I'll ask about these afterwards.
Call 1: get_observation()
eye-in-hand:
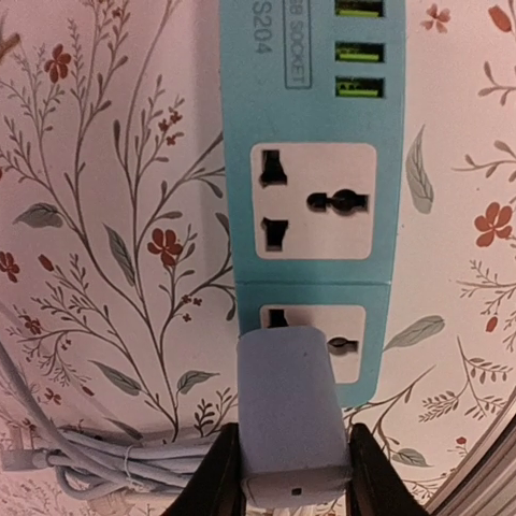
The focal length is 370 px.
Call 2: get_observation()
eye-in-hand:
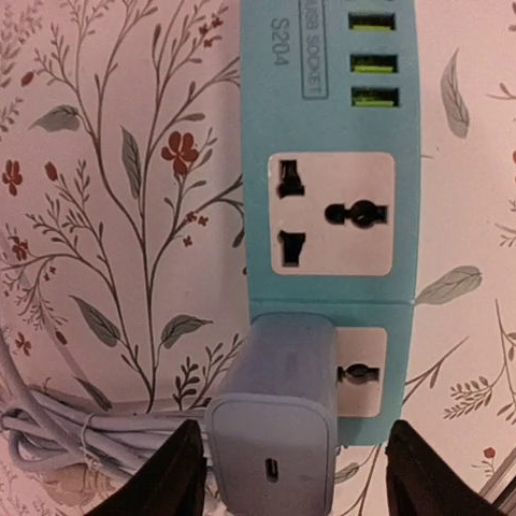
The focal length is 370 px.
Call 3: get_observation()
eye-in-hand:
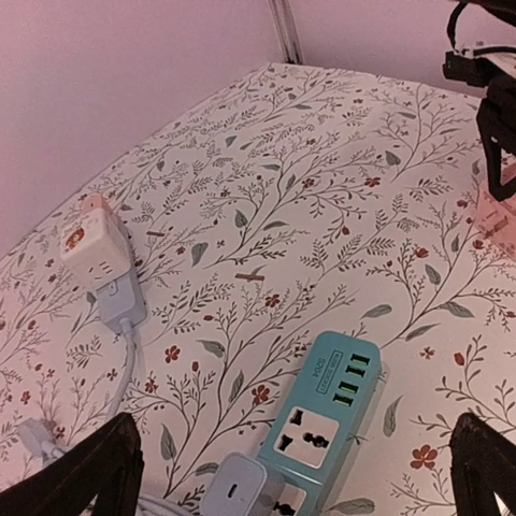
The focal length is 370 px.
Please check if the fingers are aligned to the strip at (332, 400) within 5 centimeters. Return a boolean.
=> false
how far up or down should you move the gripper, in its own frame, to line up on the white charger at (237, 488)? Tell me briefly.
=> Just 9.4 centimeters down.
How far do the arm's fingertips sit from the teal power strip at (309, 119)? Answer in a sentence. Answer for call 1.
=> The teal power strip at (309, 119) is 8.7 centimeters away.
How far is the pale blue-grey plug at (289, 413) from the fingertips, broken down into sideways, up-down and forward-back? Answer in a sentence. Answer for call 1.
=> The move is 0.2 centimeters to the left, 1.6 centimeters up and 0.3 centimeters back.
